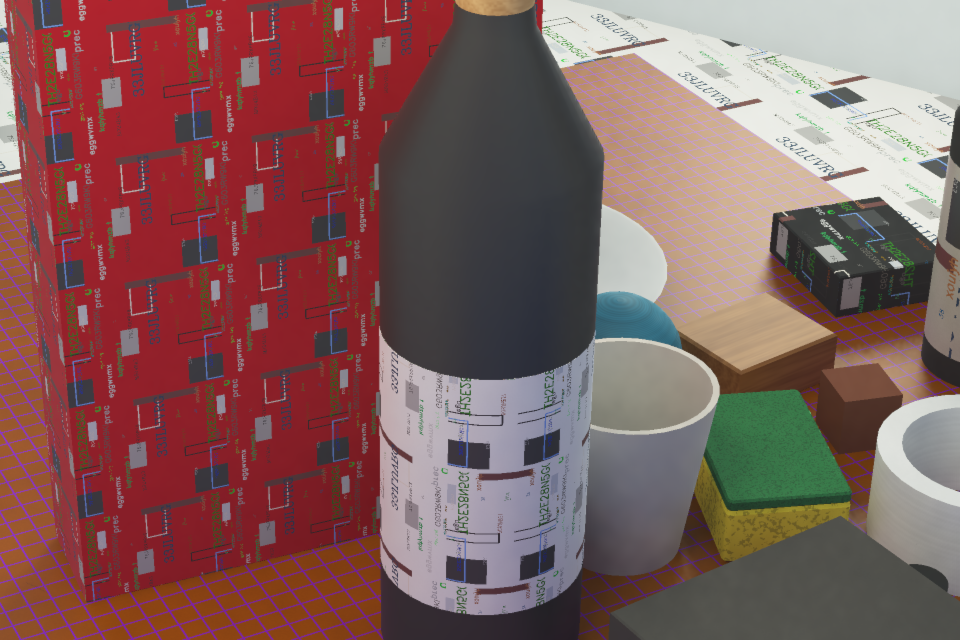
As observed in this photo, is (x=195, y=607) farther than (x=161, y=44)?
Yes

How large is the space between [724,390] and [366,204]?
26.6 centimetres

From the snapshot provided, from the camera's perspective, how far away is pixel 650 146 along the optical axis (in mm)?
1389

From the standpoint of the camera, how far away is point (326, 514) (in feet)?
3.285

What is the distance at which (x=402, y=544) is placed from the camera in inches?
35.63

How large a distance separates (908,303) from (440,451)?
437mm

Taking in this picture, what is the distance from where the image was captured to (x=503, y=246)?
0.817m

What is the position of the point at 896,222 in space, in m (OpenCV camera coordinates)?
(0.239, -0.056, 1.248)

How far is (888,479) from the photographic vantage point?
39.06 inches

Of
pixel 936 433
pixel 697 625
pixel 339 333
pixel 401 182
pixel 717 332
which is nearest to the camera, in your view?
pixel 401 182

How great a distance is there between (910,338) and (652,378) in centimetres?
23.2

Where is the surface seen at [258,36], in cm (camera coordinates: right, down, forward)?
(-8.9, -11.4, 87.1)

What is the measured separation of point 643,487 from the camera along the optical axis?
96.2cm

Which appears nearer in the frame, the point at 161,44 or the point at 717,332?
the point at 161,44

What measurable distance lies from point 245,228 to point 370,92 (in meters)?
0.078

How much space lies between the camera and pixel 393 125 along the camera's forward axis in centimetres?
83.8

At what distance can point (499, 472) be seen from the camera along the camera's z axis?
0.868m
